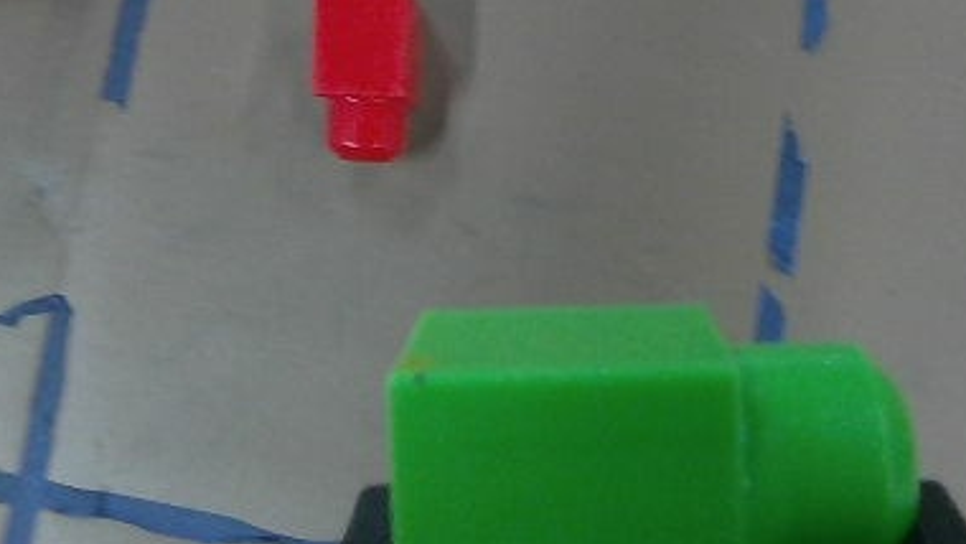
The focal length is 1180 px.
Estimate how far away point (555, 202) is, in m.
0.412
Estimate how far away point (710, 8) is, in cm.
41.9
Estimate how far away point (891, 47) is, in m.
0.416
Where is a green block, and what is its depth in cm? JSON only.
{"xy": [603, 466], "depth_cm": 13.7}
